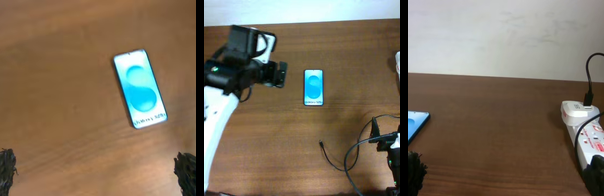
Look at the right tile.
forward gap from fingertips along the gripper's pointing direction to the power strip seen at (595,140) (centimetres): 19
the power strip seen at (595,140) lateral offset from the gripper axis (centimetres): right: 16
